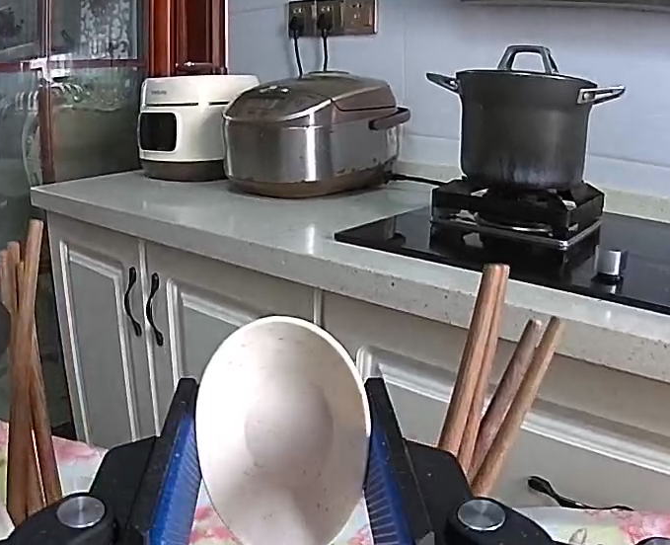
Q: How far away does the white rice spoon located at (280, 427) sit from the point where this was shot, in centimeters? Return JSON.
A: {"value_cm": 12.9}
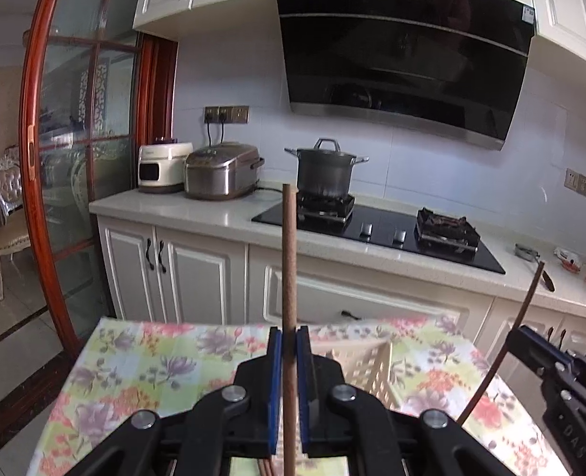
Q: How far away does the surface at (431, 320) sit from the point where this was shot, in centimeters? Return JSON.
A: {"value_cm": 63.6}
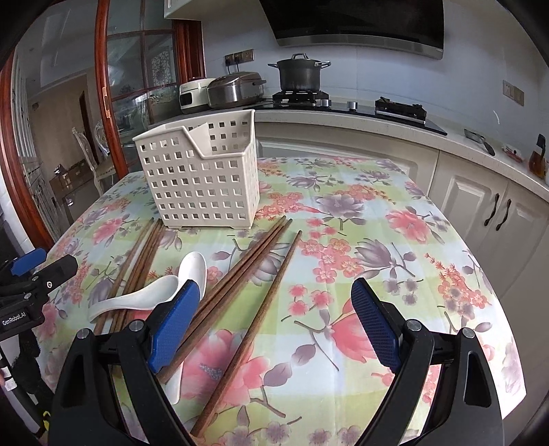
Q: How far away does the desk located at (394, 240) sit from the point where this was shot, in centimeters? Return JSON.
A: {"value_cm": 25.4}
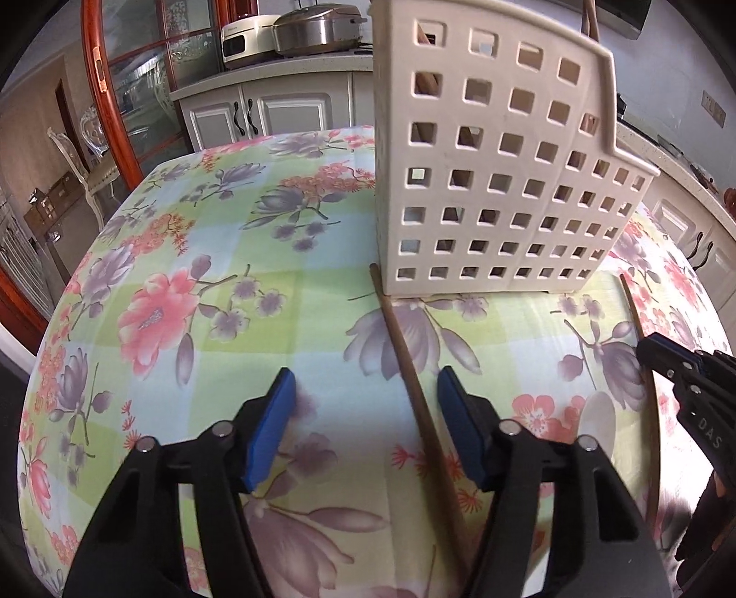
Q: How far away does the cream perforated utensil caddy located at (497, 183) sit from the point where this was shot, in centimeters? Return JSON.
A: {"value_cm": 10.0}
